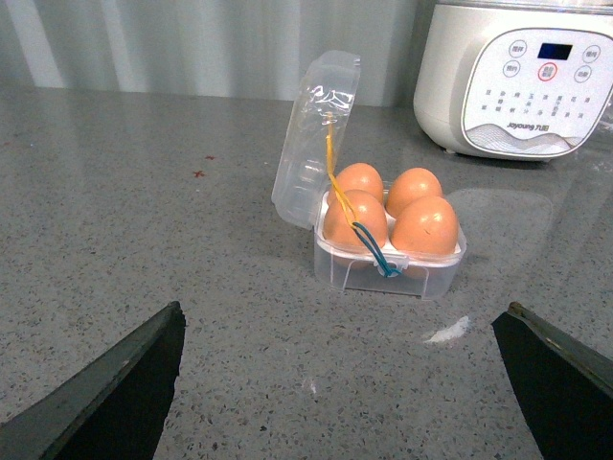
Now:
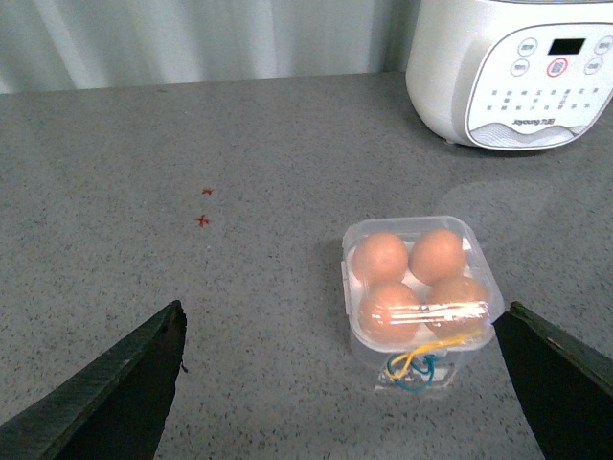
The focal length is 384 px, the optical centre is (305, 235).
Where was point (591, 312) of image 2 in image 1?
[576, 279]
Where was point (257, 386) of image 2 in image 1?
[209, 287]
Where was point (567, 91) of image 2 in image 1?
[559, 98]
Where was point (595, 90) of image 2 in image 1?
[587, 100]
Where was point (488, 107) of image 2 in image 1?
[483, 107]
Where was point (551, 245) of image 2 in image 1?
[540, 228]
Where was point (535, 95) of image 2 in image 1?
[528, 98]
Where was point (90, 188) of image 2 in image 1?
[105, 145]
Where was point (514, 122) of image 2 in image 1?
[509, 125]
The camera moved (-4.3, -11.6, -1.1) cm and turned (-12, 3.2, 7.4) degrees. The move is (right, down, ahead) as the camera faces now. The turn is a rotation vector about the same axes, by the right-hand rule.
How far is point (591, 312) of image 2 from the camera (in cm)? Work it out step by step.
In image 1: (576, 279)
Lens distortion: small
Corrected for the turn = (576, 279) rotated by (12, -3.2, -7.4) degrees = (545, 165)
Disparity in y = 165 - 312 = -147 px
Pixels from centre = 165 - 235 = -70 px
Depth = (focal length × move down - pixels from centre × move ahead) / disparity = (384 × (-11.6) - (-70) × (-1.1)) / (-147) = (-4454.4 - 77) / (-147) = -4531.4 / (-147) = 30.8 cm
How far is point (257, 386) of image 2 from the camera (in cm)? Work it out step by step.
In image 1: (209, 287)
Lens distortion: small
Corrected for the turn = (209, 287) rotated by (12, -3.2, -7.4) degrees = (189, 220)
Disparity in y = 220 - 386 = -166 px
Pixels from centre = 220 - 235 = -15 px
Depth = (focal length × move down - pixels from centre × move ahead) / disparity = (384 × (-11.6) - (-15) × (-1.1)) / (-166) = (-4454.4 - 16.5) / (-166) = -4470.9 / (-166) = 26.9 cm
